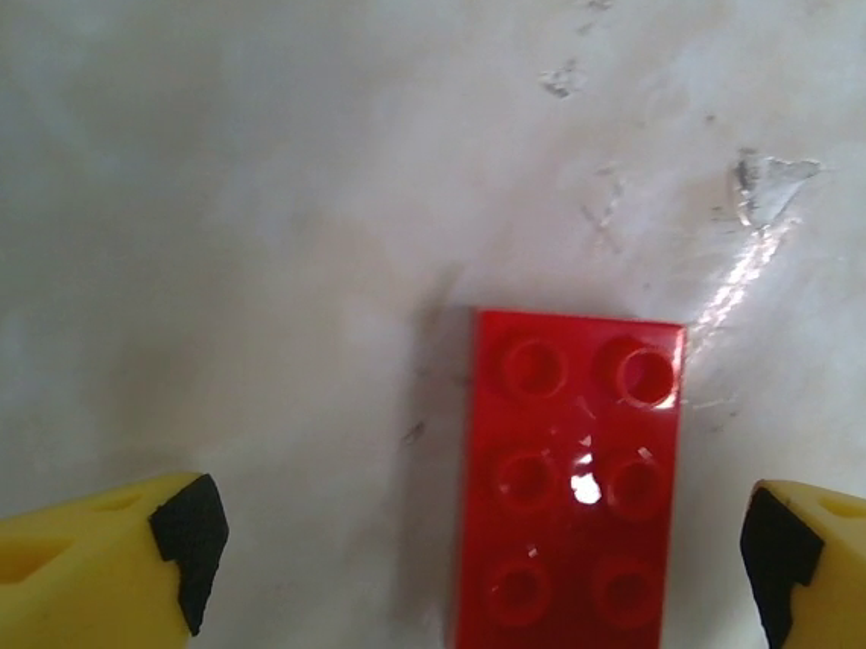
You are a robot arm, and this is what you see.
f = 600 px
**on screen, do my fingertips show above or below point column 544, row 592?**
above

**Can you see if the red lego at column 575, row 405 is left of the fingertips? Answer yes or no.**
no

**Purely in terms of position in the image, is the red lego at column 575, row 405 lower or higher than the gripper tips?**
higher

